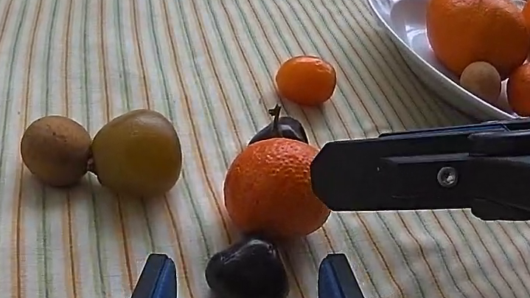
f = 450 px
Q: As the camera sees it, on which side, left or right, is the brown kiwi free to be touched without a sideways swipe also catching the kumquat?
A: left
Q: Does the brown kiwi lie within pixel columns width / 2 to width?
A: no
Q: To drag the dark cherry at (246, 274) away from the greenish plum, should I pull it rightward in the picture?
A: yes
Q: Reading the picture upward from its lower edge, which comes last, the kumquat or the brown kiwi?
A: the kumquat
Q: Which side should I shove the greenish plum from, right or left, so it slides out of the frame across the closer side edge?
A: right
Q: Suppose a sound pulse were emitted from the camera. Which would it hit sooner, the kumquat or the mandarin at (276, 186)?
A: the mandarin
